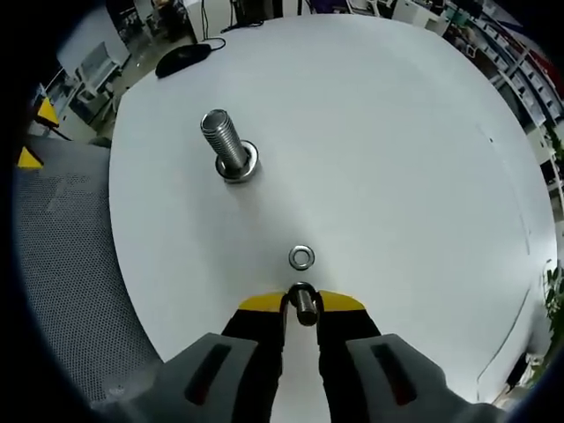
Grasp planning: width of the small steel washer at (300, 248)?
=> Roughly 1.9 centimetres.
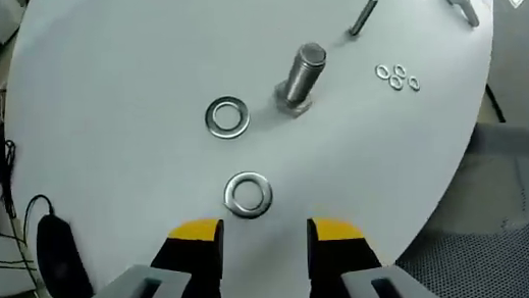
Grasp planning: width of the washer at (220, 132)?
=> Roughly 3.6 centimetres.
